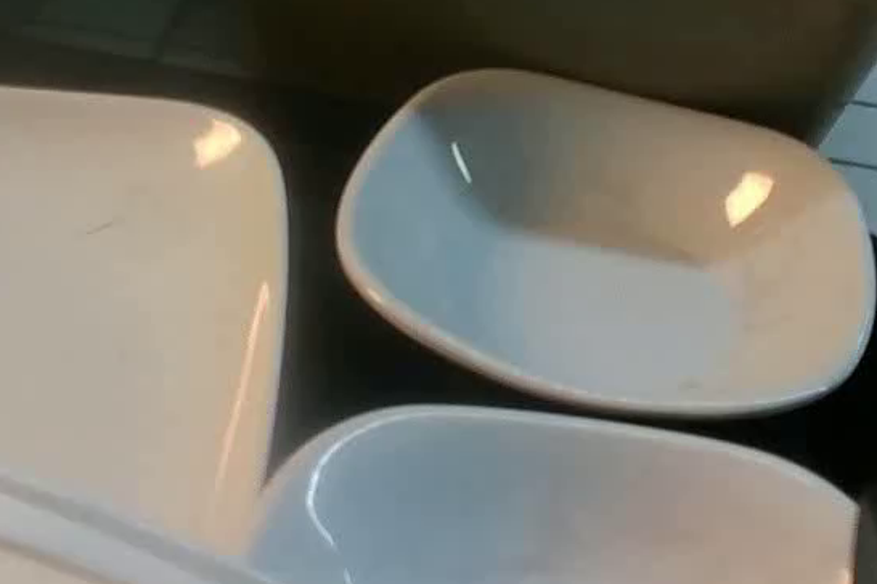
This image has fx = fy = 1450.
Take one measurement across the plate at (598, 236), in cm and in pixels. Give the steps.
Physical span ≈ 12.6 cm
Edge pixels: (347, 189), (871, 314)
Span in pixels = √((871 - 347)² + (314 - 189)²) = 539 px
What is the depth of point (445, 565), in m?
0.273
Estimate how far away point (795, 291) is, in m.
0.362
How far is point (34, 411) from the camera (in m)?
0.295
